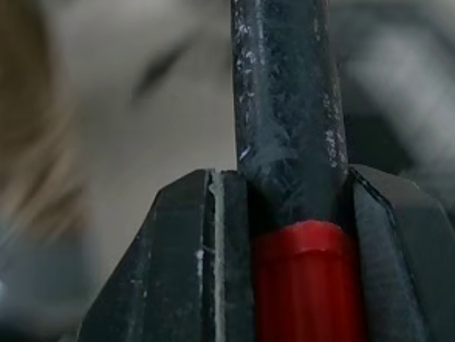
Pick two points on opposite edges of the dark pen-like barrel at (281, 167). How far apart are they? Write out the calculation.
Actual span ≈ 1.5 cm
Opposite edges: (240, 171), (346, 162)
Span in the image = √((346 − 240)² + (171 − 162)²) = 106 px
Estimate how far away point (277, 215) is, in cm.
8.1
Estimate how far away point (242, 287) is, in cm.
6.6
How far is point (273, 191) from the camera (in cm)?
8.3
